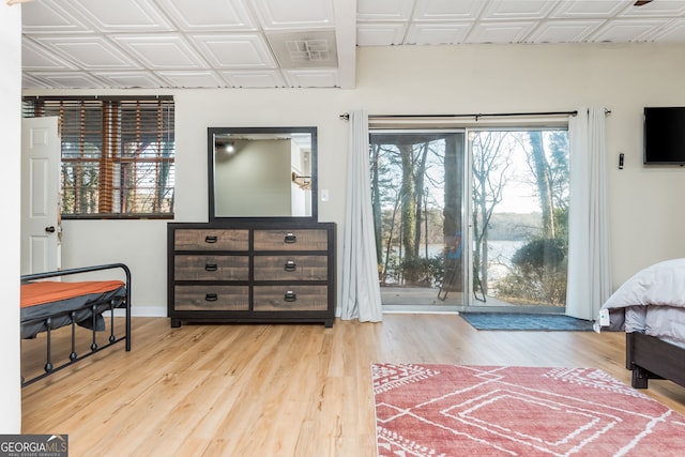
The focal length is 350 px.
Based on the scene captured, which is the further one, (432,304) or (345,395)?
(432,304)

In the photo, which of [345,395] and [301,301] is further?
[301,301]

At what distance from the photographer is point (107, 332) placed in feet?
10.2

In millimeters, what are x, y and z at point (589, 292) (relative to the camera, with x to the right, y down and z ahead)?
(2415, 629, 3408)

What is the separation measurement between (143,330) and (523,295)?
386cm

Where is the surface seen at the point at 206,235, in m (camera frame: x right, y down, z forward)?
(-1.28, 0.07, 3.26)

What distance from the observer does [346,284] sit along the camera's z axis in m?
3.52

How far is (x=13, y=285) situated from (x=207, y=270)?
197 cm

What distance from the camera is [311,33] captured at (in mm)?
2746

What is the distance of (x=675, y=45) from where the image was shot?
350cm

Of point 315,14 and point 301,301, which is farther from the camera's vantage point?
point 301,301

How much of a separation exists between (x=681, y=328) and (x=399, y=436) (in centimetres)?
150

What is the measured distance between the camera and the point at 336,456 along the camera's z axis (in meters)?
1.38

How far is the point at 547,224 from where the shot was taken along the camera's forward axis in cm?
377

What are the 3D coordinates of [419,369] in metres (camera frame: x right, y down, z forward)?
(0.49, 0.91, 2.24)

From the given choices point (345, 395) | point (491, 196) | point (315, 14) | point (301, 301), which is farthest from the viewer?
point (491, 196)

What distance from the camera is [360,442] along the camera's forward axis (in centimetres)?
147

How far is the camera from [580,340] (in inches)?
113

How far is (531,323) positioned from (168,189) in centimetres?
392

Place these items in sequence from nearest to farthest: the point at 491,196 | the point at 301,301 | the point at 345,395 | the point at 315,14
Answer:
the point at 345,395
the point at 315,14
the point at 301,301
the point at 491,196

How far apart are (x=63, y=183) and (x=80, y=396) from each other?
9.19 feet

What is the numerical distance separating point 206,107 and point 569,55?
382 cm

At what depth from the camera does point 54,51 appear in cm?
302
